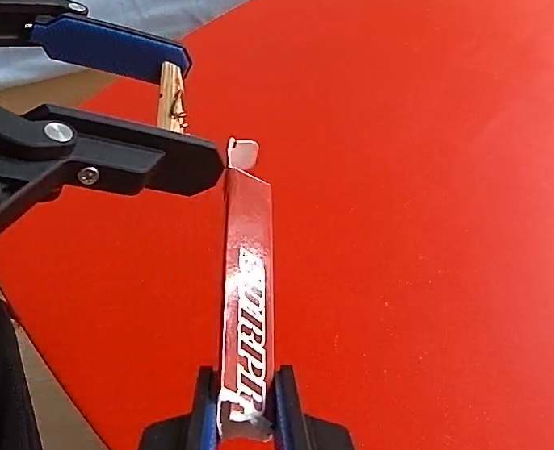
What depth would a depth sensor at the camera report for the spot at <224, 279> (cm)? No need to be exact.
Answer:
13
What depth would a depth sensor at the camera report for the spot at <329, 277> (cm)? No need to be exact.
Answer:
22
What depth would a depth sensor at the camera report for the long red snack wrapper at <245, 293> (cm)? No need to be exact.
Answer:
13
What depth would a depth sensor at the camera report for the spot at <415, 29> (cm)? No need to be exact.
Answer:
36
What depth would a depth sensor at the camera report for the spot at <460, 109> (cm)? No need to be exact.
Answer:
29
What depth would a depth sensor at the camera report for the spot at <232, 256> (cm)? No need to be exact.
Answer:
13
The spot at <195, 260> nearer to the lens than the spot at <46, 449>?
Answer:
yes
